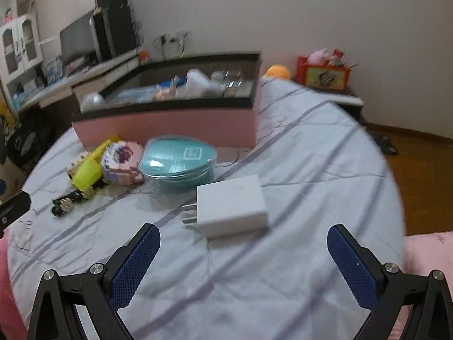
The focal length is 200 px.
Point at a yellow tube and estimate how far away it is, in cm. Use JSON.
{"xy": [88, 167], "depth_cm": 16.5}
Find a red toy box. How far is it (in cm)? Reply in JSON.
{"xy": [322, 76], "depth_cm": 106.5}
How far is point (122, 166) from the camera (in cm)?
17.4
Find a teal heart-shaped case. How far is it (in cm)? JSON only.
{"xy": [178, 161], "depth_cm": 16.7}
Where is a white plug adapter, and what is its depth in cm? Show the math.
Position in the image: (230, 205)
Edges: (218, 182), (228, 236)
Size in the image = √((228 - 218)² + (236 - 182)²) = 55 px
Real size ≈ 4.2 cm
Distance = focal length × real size / size in the image = 200 × 4.2 / 55 = 15.3 cm
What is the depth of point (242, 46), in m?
1.170
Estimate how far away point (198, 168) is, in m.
0.164
